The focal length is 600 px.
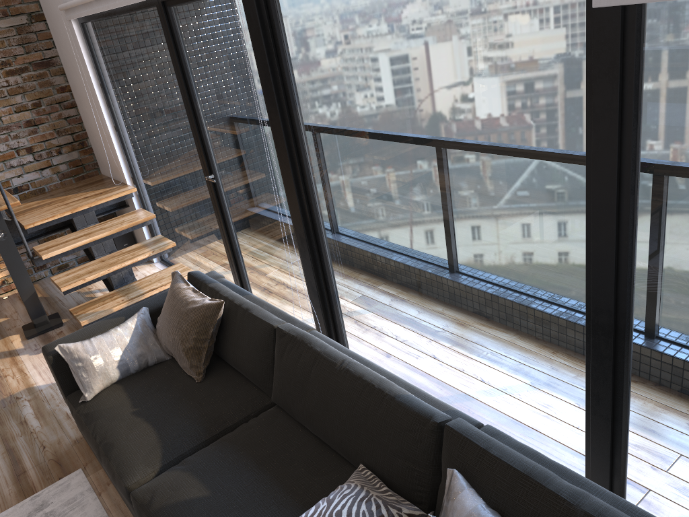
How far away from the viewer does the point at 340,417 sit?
7.12ft

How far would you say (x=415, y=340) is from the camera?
270 centimetres

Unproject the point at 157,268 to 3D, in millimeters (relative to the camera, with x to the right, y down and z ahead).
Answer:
(-1636, 5, 5210)

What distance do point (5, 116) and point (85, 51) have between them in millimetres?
1002

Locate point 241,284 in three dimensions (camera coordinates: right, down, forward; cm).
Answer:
(-70, 11, 405)

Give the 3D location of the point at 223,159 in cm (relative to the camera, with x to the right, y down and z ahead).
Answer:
(-72, -64, 354)

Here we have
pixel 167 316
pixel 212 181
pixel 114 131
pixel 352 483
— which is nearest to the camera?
pixel 352 483

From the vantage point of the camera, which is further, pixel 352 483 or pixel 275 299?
pixel 275 299

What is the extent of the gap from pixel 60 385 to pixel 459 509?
2.19 meters

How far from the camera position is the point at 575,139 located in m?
1.67

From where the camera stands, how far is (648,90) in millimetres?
1465

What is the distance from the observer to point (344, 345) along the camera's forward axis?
10.7 ft

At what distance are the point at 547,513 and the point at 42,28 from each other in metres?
5.29

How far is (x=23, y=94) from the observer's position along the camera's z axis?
5004 millimetres

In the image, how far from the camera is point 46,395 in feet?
12.0

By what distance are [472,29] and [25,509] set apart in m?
2.81

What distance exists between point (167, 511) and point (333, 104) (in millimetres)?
1698

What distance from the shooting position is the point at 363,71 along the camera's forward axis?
2257 millimetres

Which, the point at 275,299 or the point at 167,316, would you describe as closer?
the point at 167,316

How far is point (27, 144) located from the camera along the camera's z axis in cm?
511

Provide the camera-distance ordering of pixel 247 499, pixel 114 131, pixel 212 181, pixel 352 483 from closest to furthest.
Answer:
pixel 352 483, pixel 247 499, pixel 212 181, pixel 114 131

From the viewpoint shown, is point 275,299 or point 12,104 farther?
point 12,104

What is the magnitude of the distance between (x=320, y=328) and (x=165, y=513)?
1375mm
